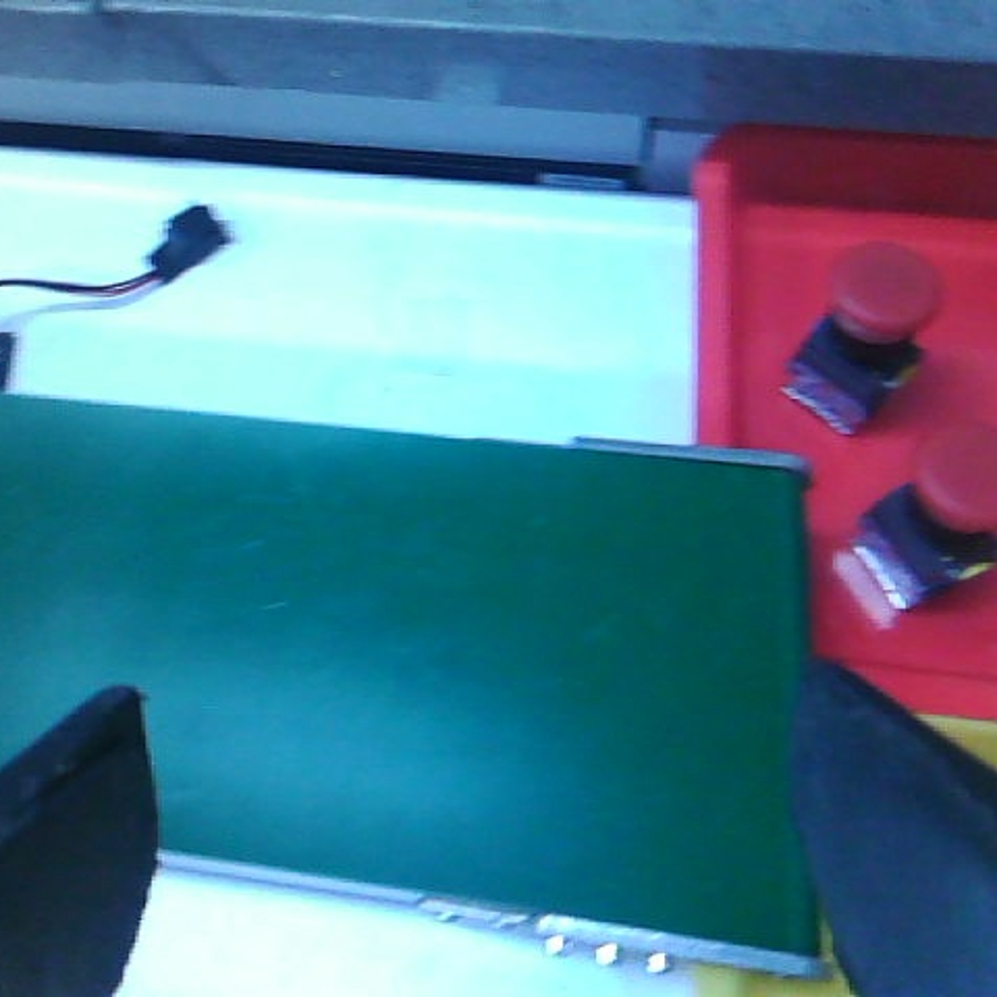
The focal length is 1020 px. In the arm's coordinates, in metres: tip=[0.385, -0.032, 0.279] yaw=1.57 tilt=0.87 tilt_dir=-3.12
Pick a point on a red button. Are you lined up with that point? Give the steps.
Red button: pixel (973, 468)
Going straight down, the gripper lands at: (515, 928)
Offset right in the picture ≈ 0.150 m
Offset up in the picture ≈ 0.129 m
Picture right, in the arm's axes = (cos(yaw), sin(yaw)) = (cos(1.57), sin(1.57)) = (0.001, 1.000)
Picture up, in the arm's axes = (-sin(yaw), cos(yaw)) = (-1.000, 0.001)
Move = offset right * picture right + offset up * picture up = 0.150 * (0.001, 1.000) + 0.129 * (-1.000, 0.001) = (-0.129, 0.150) m
New position = tip + move = (0.385, -0.032) + (-0.129, 0.150) = (0.256, 0.118) m
Distance to move = sqrt((-0.129)^2 + 0.150^2) = 0.198 m
Lined up (within 0.02 m)? 0.198 >= 0.02, so no
